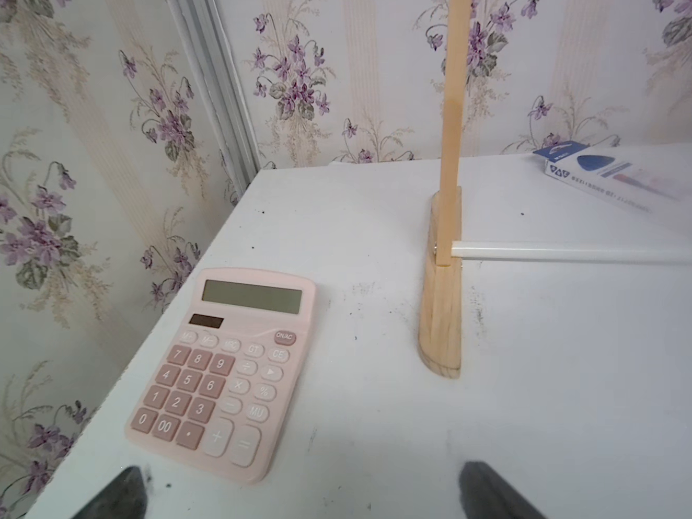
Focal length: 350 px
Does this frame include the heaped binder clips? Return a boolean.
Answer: false
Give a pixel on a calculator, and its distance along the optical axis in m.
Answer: (229, 374), 0.268 meters
